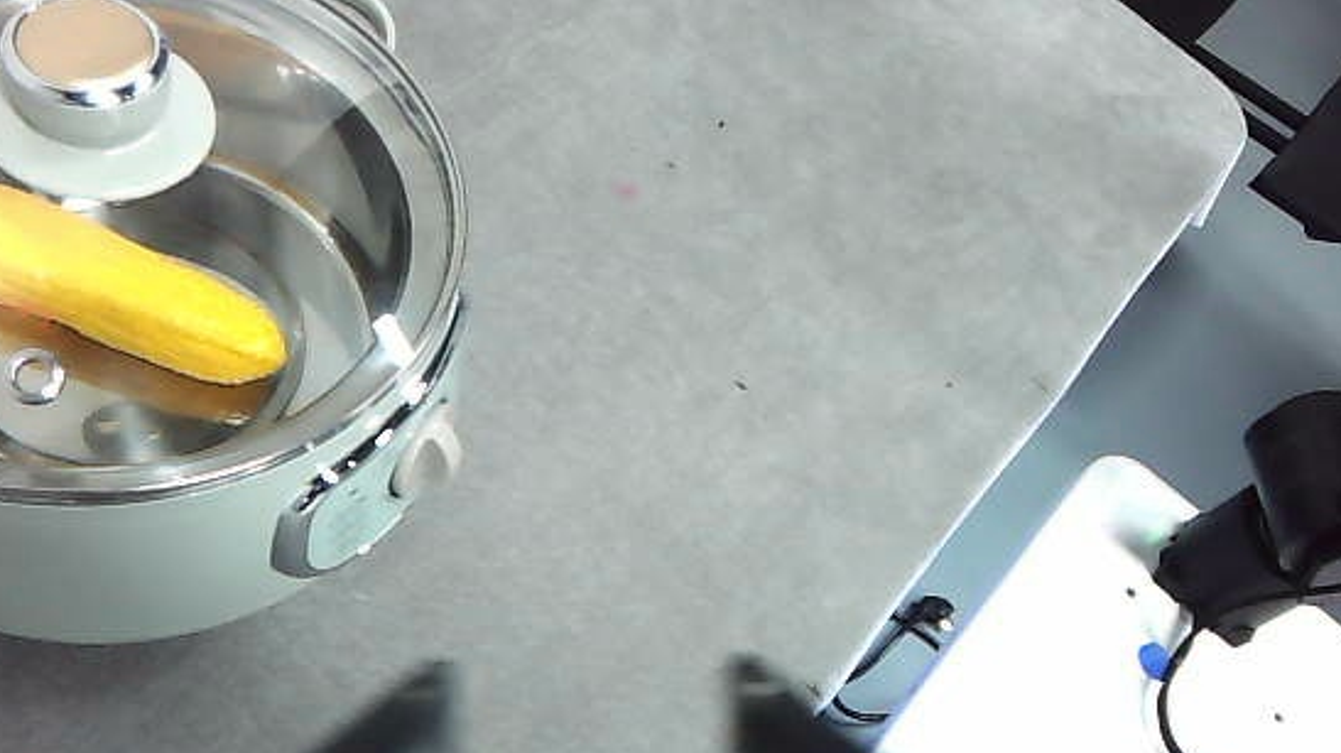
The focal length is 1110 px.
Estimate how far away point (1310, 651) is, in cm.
57.5
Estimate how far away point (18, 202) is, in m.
0.398
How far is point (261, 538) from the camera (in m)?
0.366
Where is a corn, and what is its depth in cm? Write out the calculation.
Pixel: (109, 288)
Endpoints: (90, 343), (129, 239)
Size in the image = sqrt((129 - 90)^2 + (343 - 239)^2) = 111 px
Real size: about 4.3 cm
Depth = focal length * real size / size in the image = 1110 * 4.3 / 111 = 43.0 cm
